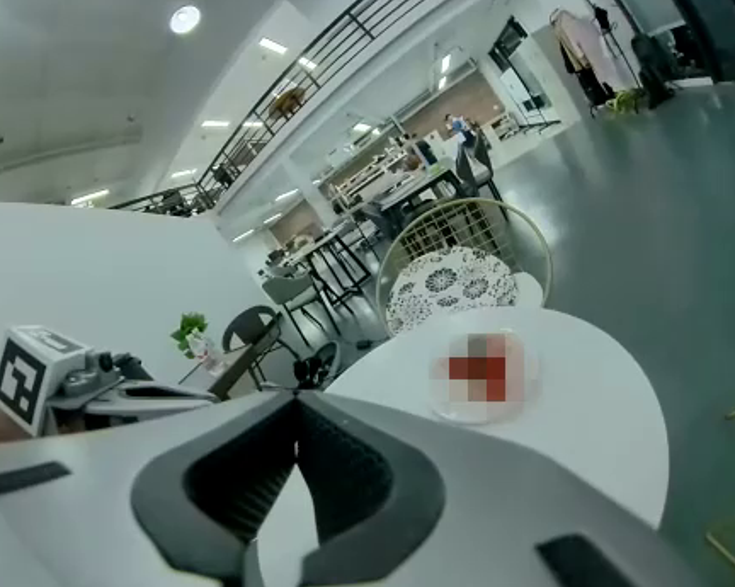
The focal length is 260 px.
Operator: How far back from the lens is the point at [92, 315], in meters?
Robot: 1.55m, roughly.
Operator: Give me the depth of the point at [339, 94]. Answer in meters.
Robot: The point at [339, 94] sits about 3.59m away.
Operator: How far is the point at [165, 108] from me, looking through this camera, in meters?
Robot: It's about 3.35m away.
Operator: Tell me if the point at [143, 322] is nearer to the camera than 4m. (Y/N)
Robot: Y.
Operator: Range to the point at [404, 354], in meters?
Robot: Maybe 0.48m.
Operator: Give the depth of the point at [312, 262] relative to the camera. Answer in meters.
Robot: That's 2.92m.
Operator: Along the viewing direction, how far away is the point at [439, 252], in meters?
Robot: Roughly 0.93m.
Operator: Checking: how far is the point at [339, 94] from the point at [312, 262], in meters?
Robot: roughly 3.04m
